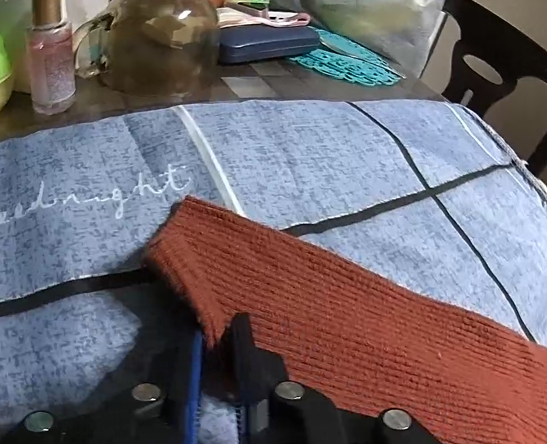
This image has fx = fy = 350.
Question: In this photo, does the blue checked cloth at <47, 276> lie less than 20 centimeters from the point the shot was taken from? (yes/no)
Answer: yes

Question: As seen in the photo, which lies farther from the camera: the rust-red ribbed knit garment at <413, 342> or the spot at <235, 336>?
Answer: rust-red ribbed knit garment at <413, 342>

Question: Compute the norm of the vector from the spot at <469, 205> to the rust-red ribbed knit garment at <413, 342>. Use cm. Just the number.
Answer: 15.5

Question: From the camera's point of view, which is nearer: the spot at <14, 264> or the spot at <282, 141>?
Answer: spot at <14, 264>

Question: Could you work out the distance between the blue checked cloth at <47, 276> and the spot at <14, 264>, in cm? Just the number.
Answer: 1.7

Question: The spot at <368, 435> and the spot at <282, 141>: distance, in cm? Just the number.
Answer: 17.9

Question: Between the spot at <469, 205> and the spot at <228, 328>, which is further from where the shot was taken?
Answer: spot at <469, 205>

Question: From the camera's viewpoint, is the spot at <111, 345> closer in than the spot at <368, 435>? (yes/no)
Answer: no

